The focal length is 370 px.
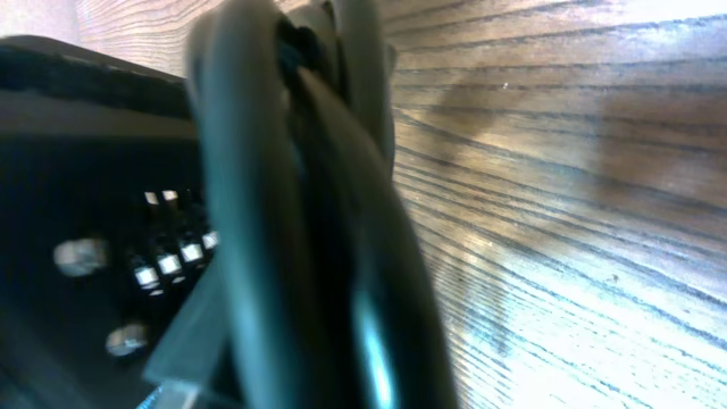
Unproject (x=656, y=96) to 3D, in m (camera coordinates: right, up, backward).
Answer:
(0.076, 0.028, -0.094)

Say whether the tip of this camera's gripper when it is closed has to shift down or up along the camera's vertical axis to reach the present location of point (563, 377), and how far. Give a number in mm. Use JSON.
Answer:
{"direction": "down", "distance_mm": 25}

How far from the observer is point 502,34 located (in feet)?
0.39

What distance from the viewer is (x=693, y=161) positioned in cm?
9.1

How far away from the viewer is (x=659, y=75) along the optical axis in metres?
0.09

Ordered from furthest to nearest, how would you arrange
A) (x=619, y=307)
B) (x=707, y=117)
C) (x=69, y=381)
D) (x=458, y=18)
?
(x=458, y=18) → (x=619, y=307) → (x=707, y=117) → (x=69, y=381)

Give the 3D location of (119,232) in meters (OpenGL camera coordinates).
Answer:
(-0.048, -0.006, -0.073)

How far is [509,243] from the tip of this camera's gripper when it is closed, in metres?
0.07

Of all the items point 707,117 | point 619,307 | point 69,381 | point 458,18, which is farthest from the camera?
point 458,18

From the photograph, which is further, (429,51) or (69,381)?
(429,51)

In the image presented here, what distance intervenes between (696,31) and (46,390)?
15.6 centimetres

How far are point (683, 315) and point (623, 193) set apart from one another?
35mm

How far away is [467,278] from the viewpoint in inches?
5.76

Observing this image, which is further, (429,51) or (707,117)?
(429,51)

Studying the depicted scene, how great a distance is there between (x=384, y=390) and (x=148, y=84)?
85 mm

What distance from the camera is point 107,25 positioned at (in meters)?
0.50

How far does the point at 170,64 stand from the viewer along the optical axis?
1.137 ft

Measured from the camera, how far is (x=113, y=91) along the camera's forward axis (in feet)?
0.28

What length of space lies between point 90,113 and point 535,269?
134 mm

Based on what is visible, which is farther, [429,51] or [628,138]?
[429,51]

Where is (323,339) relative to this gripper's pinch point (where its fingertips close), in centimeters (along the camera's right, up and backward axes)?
(-0.5, 1.5, 4.1)

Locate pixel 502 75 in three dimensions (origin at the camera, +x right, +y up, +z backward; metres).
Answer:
(0.047, 0.042, -0.122)

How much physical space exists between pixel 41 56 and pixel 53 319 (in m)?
0.06

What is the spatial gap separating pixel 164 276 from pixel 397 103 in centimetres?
11.2

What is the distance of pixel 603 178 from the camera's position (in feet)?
0.35

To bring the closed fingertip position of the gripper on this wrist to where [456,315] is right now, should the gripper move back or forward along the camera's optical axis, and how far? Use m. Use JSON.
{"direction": "forward", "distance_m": 0.059}

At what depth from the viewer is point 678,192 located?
0.09m
